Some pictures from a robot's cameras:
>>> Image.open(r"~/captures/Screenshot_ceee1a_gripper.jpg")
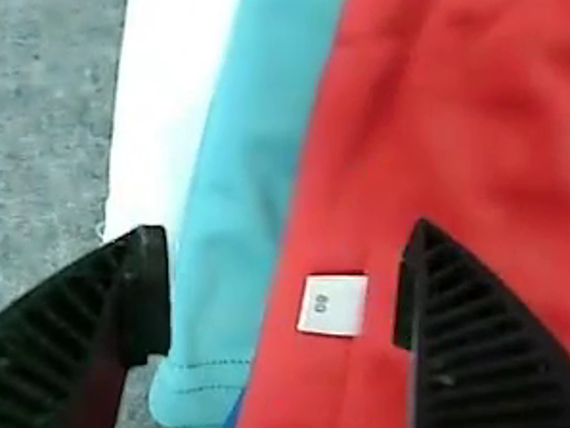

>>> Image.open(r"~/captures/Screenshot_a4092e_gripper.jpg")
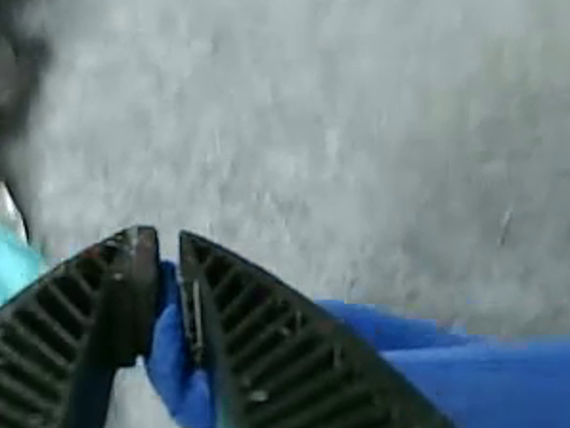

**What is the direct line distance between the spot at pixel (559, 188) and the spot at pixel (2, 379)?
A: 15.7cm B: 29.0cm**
B

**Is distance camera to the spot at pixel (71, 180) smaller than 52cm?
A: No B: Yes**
B

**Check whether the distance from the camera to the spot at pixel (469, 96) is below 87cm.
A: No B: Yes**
B

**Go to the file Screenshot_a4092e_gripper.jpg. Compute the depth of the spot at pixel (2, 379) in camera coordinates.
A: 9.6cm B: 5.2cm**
A

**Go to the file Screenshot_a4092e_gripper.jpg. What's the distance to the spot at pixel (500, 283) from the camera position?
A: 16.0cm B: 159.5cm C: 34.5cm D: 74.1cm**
C

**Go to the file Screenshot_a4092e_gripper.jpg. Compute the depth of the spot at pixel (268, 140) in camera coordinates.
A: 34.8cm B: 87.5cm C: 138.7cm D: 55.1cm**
A

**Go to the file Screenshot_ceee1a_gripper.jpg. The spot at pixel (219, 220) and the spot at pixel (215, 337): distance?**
2.6cm

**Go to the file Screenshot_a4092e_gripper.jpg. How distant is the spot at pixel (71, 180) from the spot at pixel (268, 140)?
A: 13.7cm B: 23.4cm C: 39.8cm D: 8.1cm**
D

